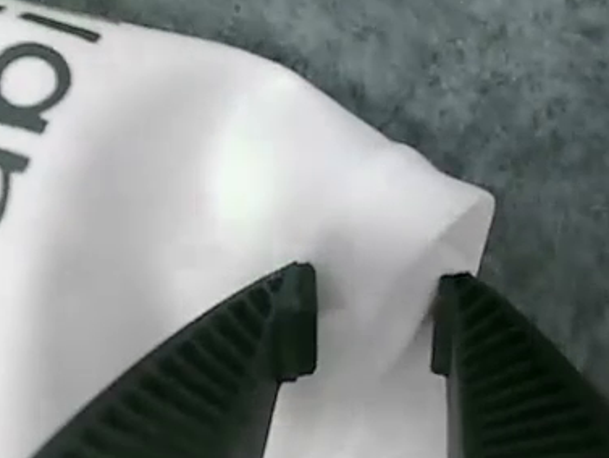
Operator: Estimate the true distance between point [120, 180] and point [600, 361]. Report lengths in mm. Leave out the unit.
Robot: 88
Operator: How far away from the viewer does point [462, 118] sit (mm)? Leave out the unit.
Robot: 125
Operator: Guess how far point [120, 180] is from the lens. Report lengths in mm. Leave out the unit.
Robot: 118
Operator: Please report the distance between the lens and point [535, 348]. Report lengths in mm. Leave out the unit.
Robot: 103
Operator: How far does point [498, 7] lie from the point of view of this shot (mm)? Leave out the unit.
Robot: 123
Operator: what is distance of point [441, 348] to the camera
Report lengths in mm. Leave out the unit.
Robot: 112
